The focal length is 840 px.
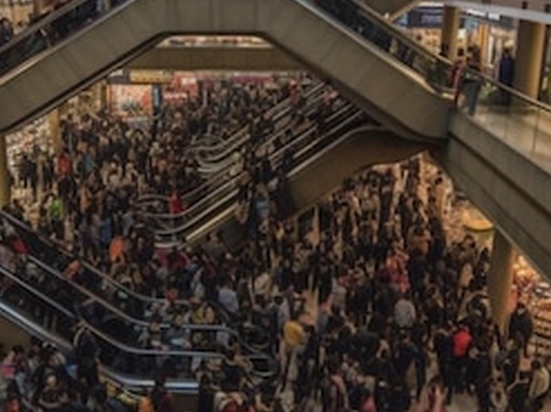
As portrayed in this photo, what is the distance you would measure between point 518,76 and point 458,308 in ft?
14.8

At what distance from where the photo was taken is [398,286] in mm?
15226

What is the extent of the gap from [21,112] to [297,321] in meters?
6.23

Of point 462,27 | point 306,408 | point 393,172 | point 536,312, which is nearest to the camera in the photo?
point 306,408

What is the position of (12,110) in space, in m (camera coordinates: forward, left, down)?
(14.87, 4.74, -1.72)

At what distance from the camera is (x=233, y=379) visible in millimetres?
11729

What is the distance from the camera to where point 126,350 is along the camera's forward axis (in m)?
13.2

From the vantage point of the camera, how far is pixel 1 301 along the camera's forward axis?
13.7 metres

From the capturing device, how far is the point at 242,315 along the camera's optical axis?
1396 centimetres

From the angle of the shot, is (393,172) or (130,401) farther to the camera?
(393,172)

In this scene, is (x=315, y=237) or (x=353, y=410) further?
(x=315, y=237)

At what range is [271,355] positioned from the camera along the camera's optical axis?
13372 mm

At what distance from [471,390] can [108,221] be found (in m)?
8.11

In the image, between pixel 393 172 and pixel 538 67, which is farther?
pixel 393 172

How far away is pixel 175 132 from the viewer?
2598cm

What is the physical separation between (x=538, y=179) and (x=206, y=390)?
5.03 metres

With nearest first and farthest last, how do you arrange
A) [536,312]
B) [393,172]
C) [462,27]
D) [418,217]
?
[536,312] < [418,217] < [393,172] < [462,27]

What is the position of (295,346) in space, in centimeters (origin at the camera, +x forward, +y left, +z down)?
(1345, -31, 225)

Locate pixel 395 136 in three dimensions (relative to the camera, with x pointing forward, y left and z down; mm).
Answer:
(17500, -2452, -1414)

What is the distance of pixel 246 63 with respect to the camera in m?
28.0

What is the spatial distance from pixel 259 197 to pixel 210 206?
1.92m

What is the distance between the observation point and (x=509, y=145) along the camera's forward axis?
37.6 feet

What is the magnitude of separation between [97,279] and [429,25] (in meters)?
19.1
